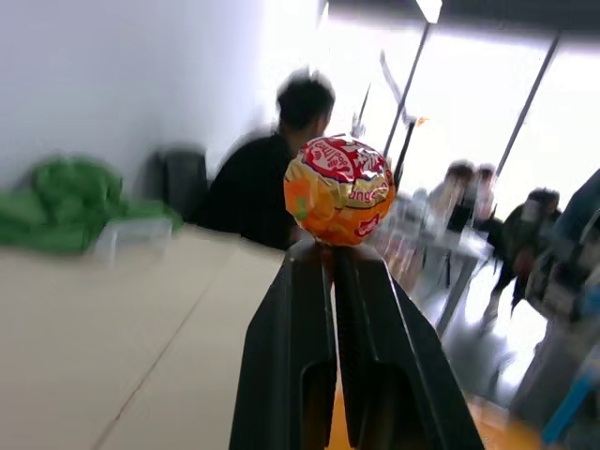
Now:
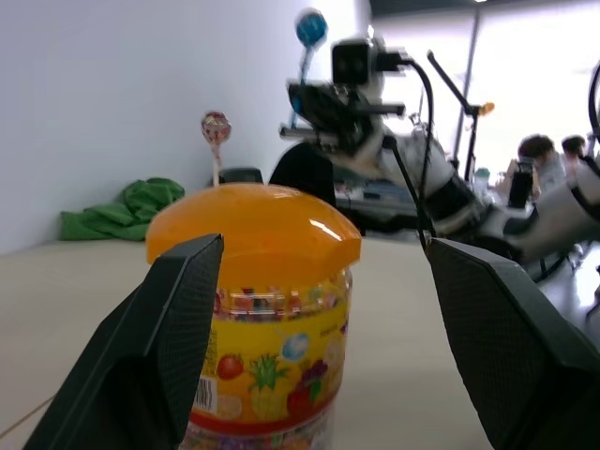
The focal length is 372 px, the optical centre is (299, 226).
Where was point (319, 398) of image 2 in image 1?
out of view
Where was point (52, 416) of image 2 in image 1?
on the gripper
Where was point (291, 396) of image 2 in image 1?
out of view
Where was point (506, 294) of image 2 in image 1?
on the gripper
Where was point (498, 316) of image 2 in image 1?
on the gripper
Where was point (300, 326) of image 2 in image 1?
out of view
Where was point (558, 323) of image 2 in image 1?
on the gripper
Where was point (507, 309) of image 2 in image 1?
on the gripper
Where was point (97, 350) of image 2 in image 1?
on the gripper
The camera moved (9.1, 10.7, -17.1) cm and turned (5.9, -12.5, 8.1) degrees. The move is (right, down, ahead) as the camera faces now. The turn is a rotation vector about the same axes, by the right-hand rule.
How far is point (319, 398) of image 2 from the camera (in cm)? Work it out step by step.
Same point in image 1: out of view, so can't triangulate
Estimated depth ≈ 21.6 cm
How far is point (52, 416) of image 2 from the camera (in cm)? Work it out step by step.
Same point in image 1: it moves with the camera, so can't triangulate
Estimated depth ≈ 5.3 cm
